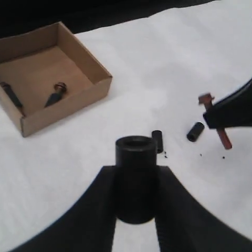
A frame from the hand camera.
<question>Tell me the distance from the camera to the surface at (122, 58).</question>
<answer>About 48.4 cm</answer>
<question>Based on this photo, what's the distance between the upright black sleeve seen at (135, 158) and the surface at (122, 58)?</question>
<answer>About 40.7 cm</answer>
<question>Let me know the depth of the surface at (217, 27).</question>
<answer>About 61.5 cm</answer>
<question>Which sits closer to the camera, the surface at (92, 76) or the upright black sleeve seen at (135, 158), in this frame?</question>
<answer>The upright black sleeve seen at (135, 158)</answer>
<question>Please tell me the depth of the surface at (217, 119) as seen from the camera.</question>
<answer>About 25.6 cm</answer>
<question>distance from camera to the surface at (98, 67)?</question>
<answer>About 40.3 cm</answer>
